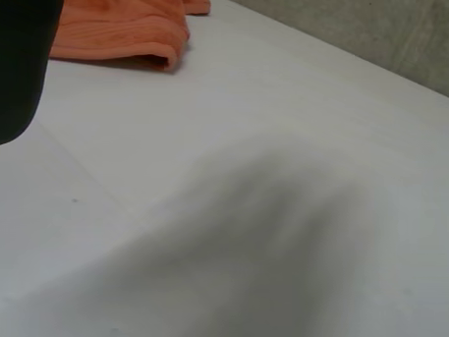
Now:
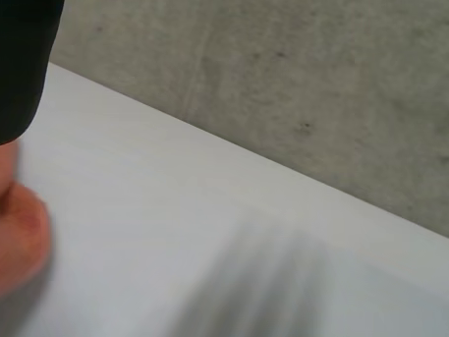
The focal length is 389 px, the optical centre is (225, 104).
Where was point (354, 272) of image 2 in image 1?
out of view
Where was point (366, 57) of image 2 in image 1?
out of view
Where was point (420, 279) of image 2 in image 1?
out of view
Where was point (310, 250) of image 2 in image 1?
out of view
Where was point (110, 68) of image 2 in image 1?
[315, 15]
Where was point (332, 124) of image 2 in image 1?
out of view
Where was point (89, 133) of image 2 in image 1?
[320, 75]
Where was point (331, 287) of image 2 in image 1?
out of view
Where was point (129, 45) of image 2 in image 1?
out of view
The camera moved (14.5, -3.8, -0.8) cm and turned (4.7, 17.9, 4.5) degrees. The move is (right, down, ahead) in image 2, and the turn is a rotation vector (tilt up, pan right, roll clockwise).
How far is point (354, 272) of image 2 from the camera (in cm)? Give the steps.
Match in image 1: out of view, so can't triangulate
Depth ≈ 40.6 cm
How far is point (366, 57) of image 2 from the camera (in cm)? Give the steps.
Match in image 1: out of view, so can't triangulate
Depth ≈ 56.8 cm
